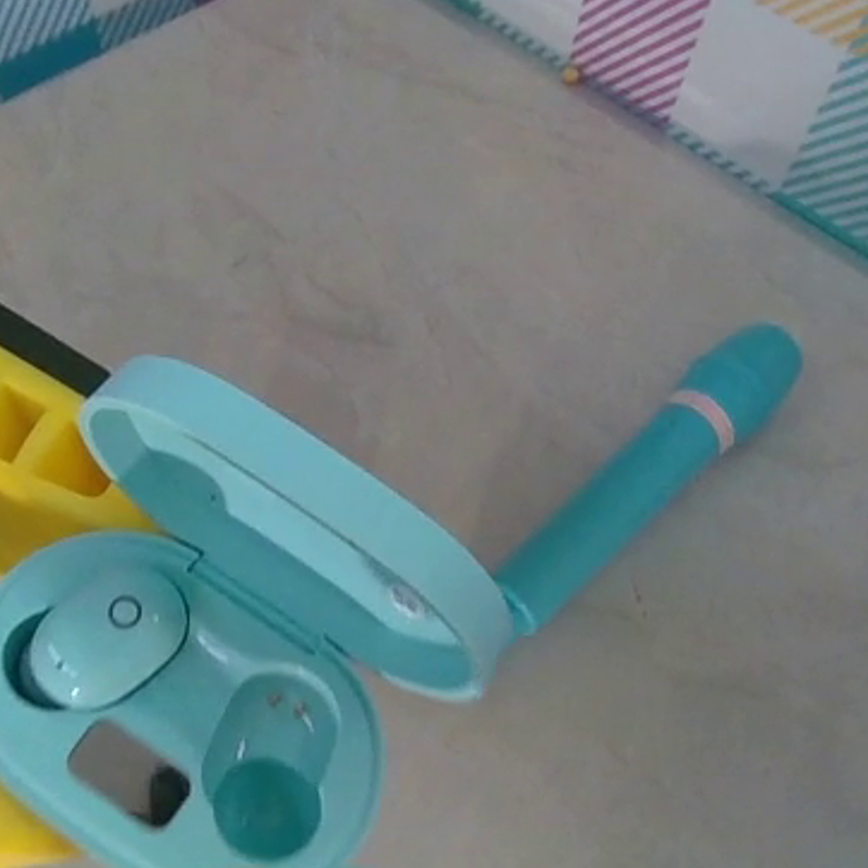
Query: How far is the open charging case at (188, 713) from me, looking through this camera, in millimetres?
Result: 124 mm
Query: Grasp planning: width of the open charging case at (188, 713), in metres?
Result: 0.054 m
